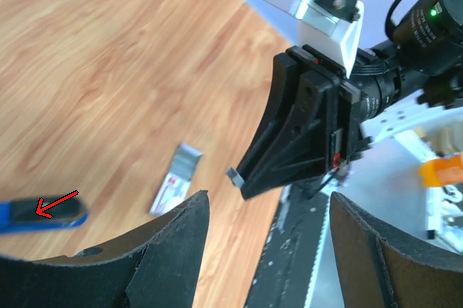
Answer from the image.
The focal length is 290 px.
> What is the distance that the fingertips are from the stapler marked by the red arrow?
29.3cm
